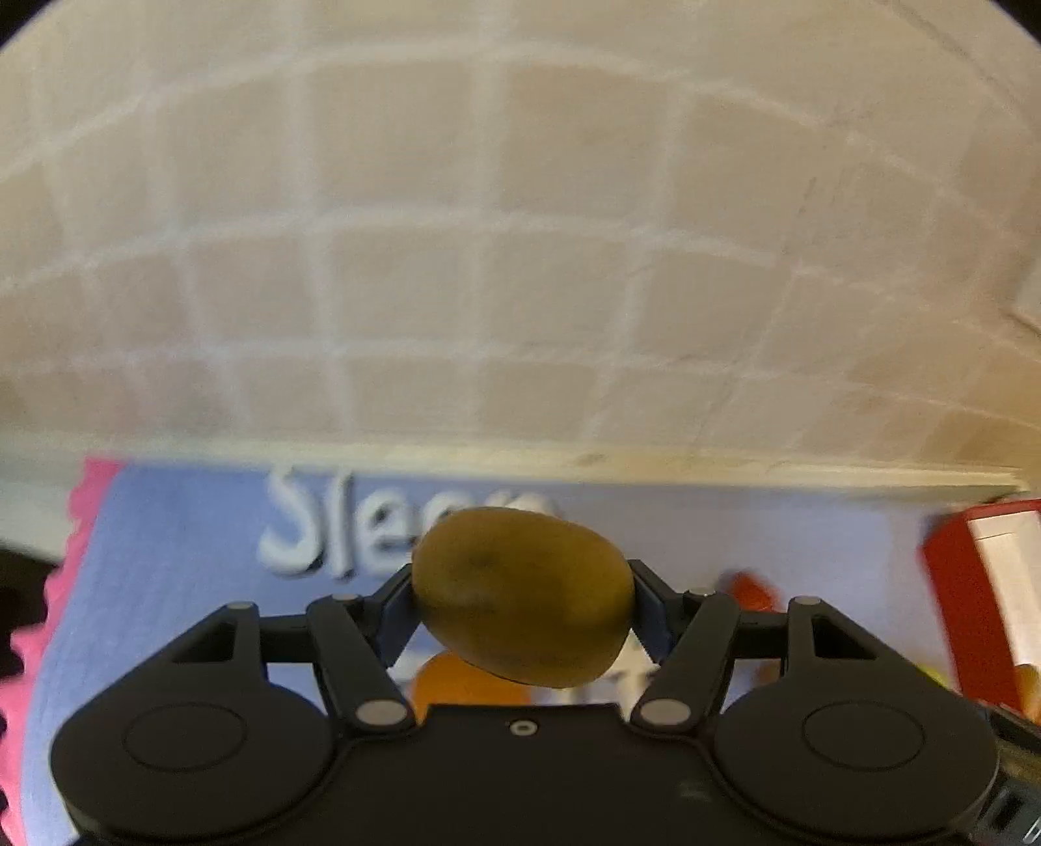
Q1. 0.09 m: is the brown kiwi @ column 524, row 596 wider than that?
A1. No

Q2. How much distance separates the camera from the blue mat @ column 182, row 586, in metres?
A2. Approx. 0.226 m

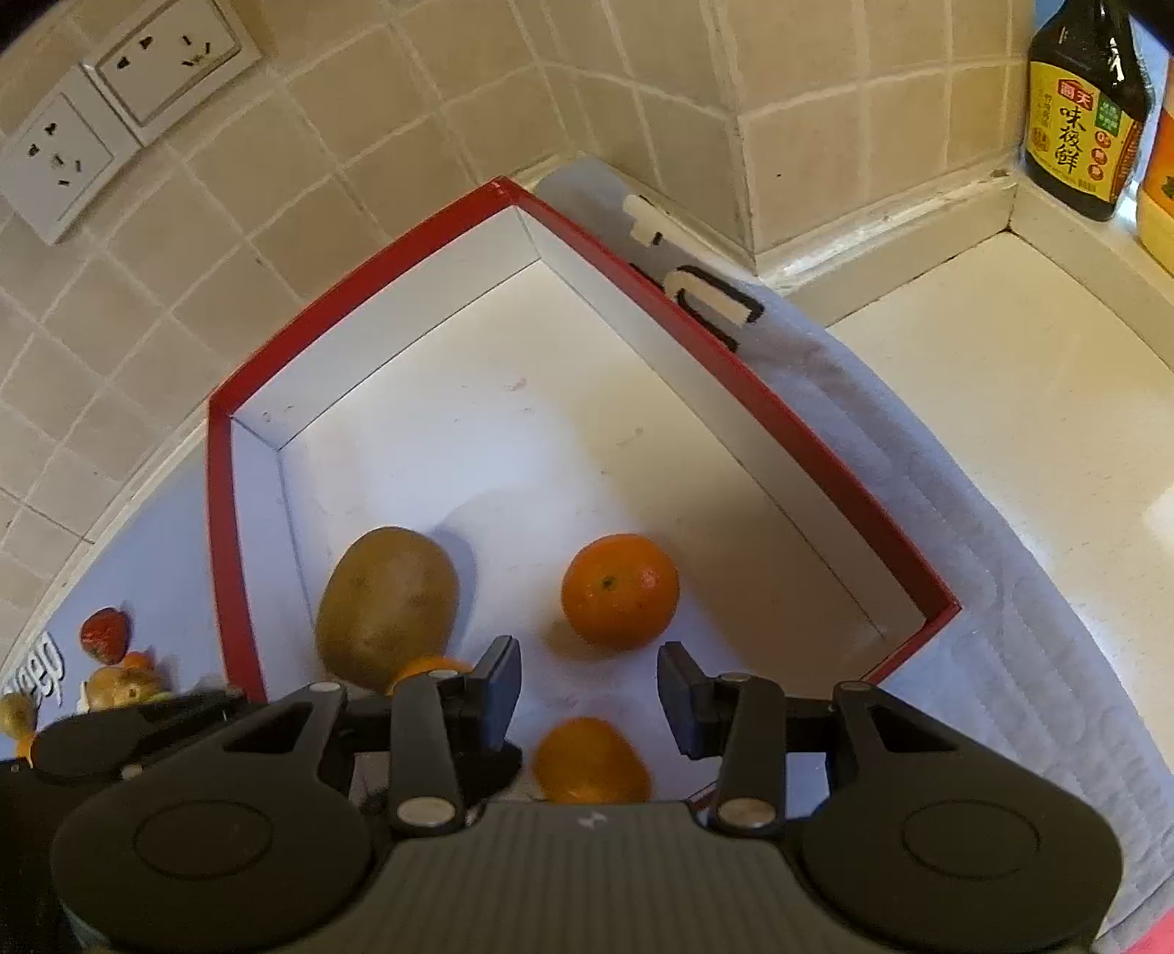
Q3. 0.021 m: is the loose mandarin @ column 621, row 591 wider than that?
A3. Yes

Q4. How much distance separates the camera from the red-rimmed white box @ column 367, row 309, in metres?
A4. Approx. 0.283 m

